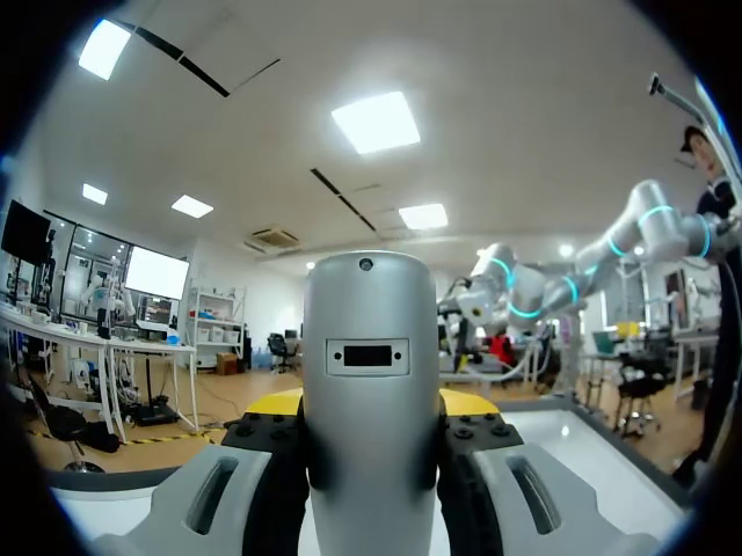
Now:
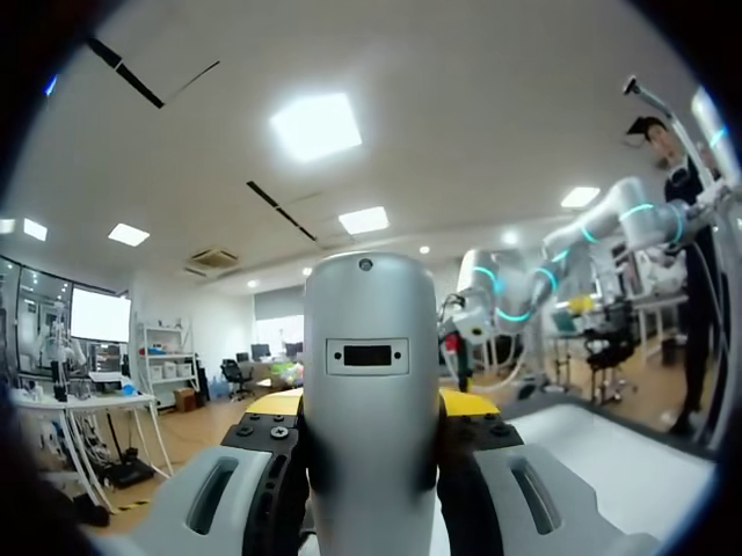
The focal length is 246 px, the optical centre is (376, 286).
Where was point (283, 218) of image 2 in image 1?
[344, 205]
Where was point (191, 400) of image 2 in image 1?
[233, 365]
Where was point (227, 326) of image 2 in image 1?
[281, 301]
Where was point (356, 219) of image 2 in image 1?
[415, 214]
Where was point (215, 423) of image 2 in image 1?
[251, 389]
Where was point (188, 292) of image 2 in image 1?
[246, 266]
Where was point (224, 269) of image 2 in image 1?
[284, 248]
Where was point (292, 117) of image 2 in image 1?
[352, 112]
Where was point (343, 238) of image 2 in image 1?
[402, 231]
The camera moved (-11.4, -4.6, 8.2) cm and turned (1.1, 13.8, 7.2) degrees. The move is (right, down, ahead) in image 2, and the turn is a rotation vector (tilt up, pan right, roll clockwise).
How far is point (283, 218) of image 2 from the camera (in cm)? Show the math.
In image 1: (344, 205)
Lens distortion: too large to triangulate
Depth by eye: about 290.9 cm
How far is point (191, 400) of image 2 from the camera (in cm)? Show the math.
In image 1: (233, 365)
Lens distortion: too large to triangulate
Depth by eye: about 298.2 cm
